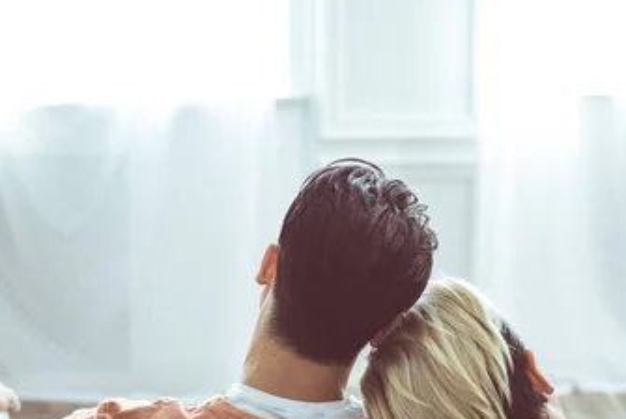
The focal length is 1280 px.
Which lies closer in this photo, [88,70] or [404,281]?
[404,281]

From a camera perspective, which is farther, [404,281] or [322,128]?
[322,128]

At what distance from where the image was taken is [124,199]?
137 inches

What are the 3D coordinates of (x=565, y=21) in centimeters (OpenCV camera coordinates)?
(67, -50, 345)

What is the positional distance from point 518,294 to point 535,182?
1.04ft

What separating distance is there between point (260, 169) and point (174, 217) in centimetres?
27

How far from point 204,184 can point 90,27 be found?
1.67ft

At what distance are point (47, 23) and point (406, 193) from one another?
2200mm

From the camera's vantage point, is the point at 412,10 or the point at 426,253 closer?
the point at 426,253

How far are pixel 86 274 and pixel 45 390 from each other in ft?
1.12

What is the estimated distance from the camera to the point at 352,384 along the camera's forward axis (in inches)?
143

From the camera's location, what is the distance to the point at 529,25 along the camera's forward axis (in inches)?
135

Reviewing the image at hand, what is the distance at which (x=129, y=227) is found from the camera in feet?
11.3

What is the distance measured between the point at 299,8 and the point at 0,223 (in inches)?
39.5

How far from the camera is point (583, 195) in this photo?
140 inches

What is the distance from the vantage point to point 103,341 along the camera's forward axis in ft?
11.6

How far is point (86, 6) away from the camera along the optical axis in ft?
11.0

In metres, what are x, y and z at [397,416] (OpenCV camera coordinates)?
(0.09, 0.22, 1.34)

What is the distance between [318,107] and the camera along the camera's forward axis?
343 centimetres

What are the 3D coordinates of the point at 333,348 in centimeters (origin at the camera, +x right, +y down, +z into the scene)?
(2, 15, 142)

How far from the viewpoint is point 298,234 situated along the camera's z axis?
1356mm
